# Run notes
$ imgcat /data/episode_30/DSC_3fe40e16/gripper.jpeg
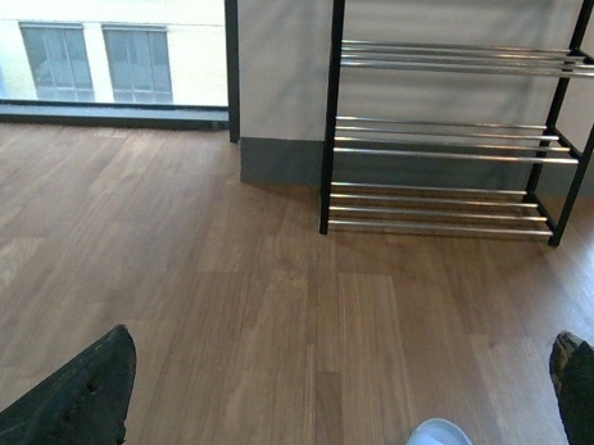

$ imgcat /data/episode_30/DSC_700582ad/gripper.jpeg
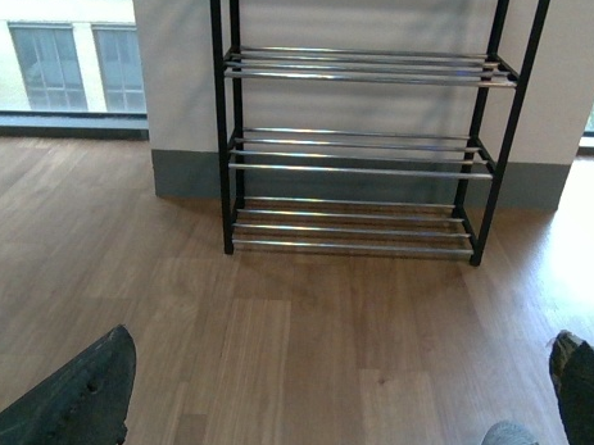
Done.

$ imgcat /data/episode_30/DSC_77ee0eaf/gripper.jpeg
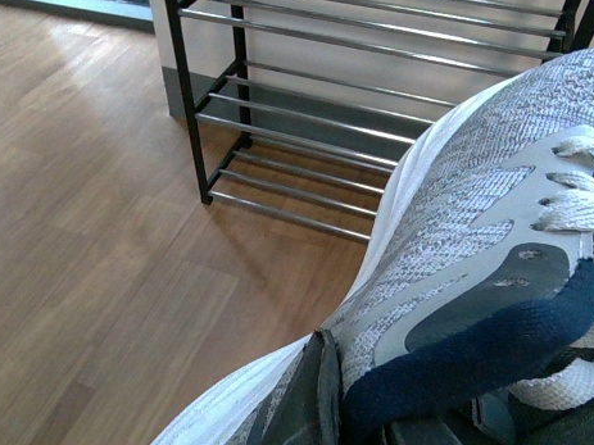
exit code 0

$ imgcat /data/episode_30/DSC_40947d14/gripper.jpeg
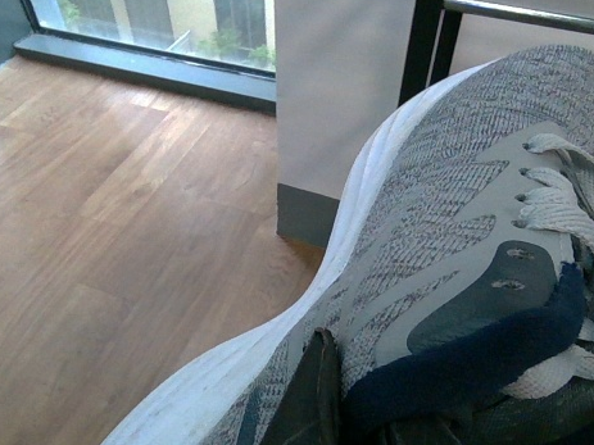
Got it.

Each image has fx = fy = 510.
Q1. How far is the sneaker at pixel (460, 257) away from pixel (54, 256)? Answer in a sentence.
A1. My estimate is 94.7 centimeters.

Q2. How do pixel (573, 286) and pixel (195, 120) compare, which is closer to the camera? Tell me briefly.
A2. Pixel (573, 286), I think.

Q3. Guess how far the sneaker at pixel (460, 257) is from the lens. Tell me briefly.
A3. 9.4 centimeters, roughly.

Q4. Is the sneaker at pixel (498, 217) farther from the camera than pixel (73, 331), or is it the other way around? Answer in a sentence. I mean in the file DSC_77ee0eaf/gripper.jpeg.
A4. Pixel (73, 331) is the more distant one.

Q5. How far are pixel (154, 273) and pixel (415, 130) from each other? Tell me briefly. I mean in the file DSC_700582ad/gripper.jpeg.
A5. roughly 63.7 centimeters

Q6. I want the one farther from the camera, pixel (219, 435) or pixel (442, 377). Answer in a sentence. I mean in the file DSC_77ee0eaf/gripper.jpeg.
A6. Pixel (219, 435) lies farther out.

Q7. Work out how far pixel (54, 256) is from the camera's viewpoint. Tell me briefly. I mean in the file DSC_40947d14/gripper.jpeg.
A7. About 91.6 centimeters.

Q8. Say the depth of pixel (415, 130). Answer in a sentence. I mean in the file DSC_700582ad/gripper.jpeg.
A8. Pixel (415, 130) sits about 113.9 centimeters away.

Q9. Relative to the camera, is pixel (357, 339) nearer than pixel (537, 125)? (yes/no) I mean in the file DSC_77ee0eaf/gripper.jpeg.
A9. Yes.

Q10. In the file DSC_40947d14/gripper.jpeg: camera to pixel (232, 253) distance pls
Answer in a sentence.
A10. It's about 91.2 centimeters away.

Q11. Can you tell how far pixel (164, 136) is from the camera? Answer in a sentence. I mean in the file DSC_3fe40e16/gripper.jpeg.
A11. That's 153.0 centimeters.

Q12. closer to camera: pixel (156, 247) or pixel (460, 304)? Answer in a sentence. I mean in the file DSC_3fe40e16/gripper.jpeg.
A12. I'd say pixel (460, 304).

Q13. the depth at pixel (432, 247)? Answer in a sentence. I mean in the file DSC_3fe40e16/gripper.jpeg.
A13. It's about 101.3 centimeters away.

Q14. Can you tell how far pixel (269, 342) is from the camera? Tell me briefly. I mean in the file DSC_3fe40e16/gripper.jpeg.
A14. About 79.3 centimeters from the camera.

